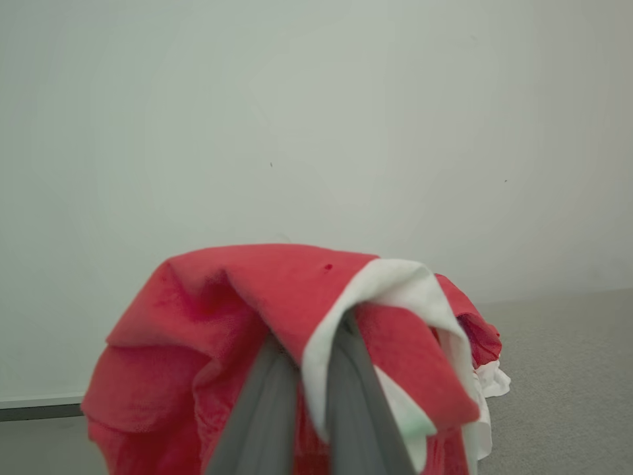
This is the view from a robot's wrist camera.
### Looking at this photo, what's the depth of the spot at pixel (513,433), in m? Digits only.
0.283

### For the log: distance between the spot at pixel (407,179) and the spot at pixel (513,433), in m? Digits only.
0.539

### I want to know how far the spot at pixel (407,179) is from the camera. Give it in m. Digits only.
0.722

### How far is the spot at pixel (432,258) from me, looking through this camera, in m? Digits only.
0.765

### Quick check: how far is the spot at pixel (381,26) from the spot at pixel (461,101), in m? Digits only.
0.221

